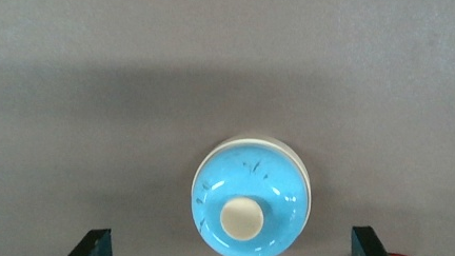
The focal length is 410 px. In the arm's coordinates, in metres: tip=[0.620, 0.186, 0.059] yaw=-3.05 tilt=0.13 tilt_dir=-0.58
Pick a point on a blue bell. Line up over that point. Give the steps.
Blue bell: at (251, 199)
Going straight down, the gripper lands at: (239, 216)
Offset right in the picture ≈ 0.006 m
Offset up in the picture ≈ 0.008 m
Picture right, in the arm's axes = (cos(yaw), sin(yaw)) = (cos(-3.05), sin(-3.05)) = (-0.996, -0.091)
Picture up, in the arm's axes = (-sin(yaw), cos(yaw)) = (0.091, -0.996)
Move = offset right · picture right + offset up · picture up = 0.006 · (-0.996, -0.091) + 0.008 · (0.091, -0.996) = (-0.005, -0.009) m
New position = tip + move = (0.620, 0.186) + (-0.005, -0.009) = (0.615, 0.177) m
Length of the move = √((-0.005)² + (-0.009)²) = 0.010 m
Lined up before the move (within 0.02 m)? 0.010 < 0.02, so yes
